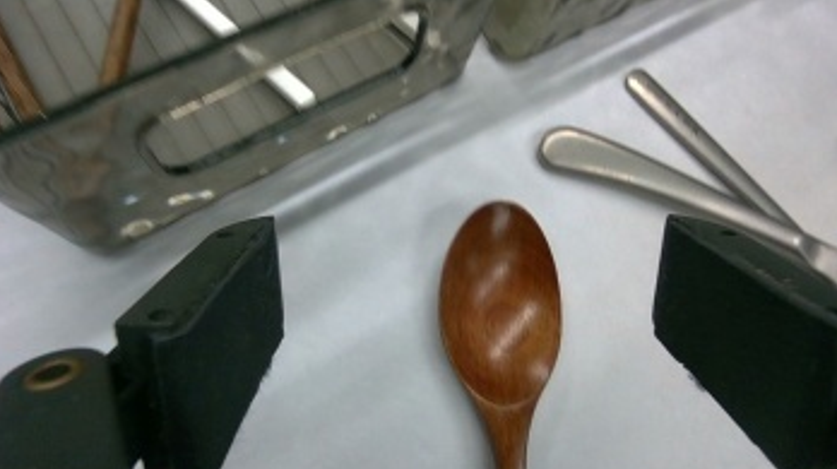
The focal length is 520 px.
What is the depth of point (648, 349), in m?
0.188
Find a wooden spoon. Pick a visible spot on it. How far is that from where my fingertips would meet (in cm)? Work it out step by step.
Where the fingertips would meet: pixel (471, 244), depth ~ 11.4 cm
Wooden spoon: pixel (501, 311), depth ~ 16.7 cm
Ahead = object depth - fingertip depth = 16.7 - 11.4 = 5.3 cm
Right of the fingertips ~ 1.4 cm
Down from the fingertips ~ 2.5 cm
Total distance = sqrt(ahead**2 + right**2 + down**2) = sqrt(5.3**2 + 1.4**2 + 2.5**2) = 6.0 cm
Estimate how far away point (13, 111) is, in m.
0.170
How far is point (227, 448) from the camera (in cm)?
7.7
